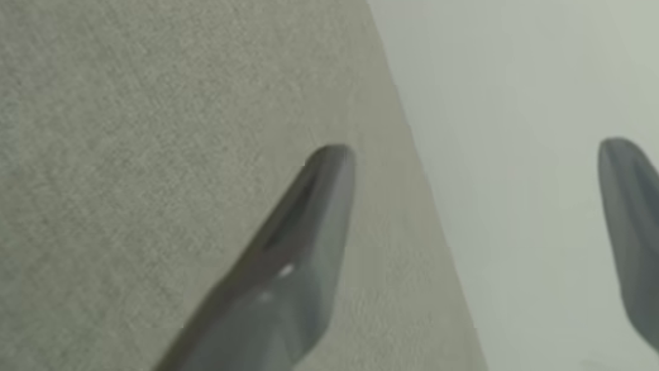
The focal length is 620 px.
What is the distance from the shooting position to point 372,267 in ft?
1.187

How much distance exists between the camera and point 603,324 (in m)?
0.845

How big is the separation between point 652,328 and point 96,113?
0.579ft

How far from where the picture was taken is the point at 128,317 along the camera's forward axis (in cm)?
21.4

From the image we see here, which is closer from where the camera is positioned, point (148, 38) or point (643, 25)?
point (148, 38)

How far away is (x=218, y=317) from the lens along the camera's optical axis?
8.0cm

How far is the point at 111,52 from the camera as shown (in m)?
0.215

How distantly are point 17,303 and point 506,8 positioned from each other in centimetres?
53.6

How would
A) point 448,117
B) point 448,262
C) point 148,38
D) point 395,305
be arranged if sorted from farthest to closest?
point 448,117 → point 448,262 → point 395,305 → point 148,38

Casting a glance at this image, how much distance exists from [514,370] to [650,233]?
0.952 meters

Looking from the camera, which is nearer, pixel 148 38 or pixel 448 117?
pixel 148 38

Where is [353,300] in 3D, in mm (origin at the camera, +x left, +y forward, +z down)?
(-13, 337, 59)

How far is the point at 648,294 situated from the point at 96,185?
17.0cm

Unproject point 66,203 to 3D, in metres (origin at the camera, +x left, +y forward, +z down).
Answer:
(0.071, 0.198, 0.004)

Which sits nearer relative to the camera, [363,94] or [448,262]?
[363,94]

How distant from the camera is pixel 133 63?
0.222 meters

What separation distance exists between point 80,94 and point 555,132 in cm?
57.6

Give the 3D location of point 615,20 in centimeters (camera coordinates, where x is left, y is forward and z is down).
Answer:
(-28.6, 57.8, -16.8)

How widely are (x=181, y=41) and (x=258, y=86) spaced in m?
0.048

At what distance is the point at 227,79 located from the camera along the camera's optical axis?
10.42 inches

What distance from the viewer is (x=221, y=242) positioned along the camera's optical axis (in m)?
0.253

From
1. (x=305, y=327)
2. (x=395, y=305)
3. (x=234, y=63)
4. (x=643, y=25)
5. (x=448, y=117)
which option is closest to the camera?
(x=305, y=327)

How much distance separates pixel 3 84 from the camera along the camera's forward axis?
184mm
